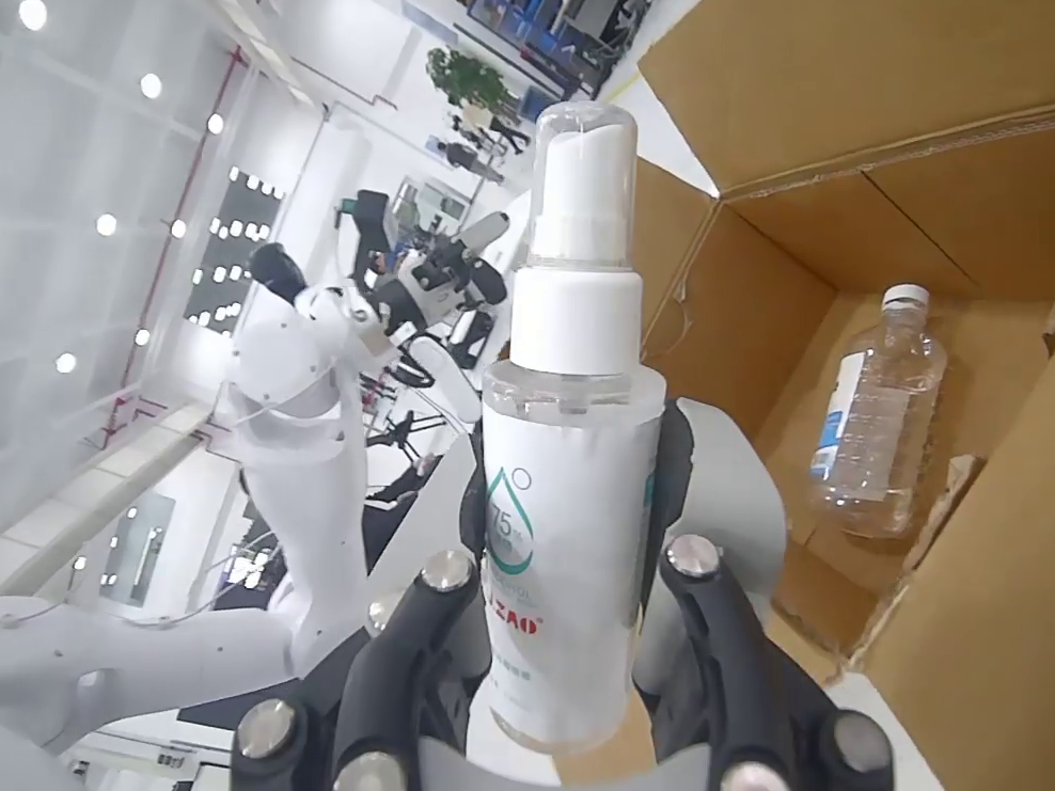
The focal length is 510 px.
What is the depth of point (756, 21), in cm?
24.3
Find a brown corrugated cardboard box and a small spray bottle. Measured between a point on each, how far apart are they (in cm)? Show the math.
Brown corrugated cardboard box: at (939, 96), depth: about 20.3 cm
Small spray bottle: at (573, 409), depth: about 9.7 cm
Difference across the image: about 21.4 cm
Depth difference = 20.3 - 9.7 = 10.6 cm
Distance = sqrt(difference across the image^2 + depth difference^2) = sqrt(21.4^2 + 10.6^2) = 23.9 cm
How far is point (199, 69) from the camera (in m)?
5.34
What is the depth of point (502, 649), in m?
0.12
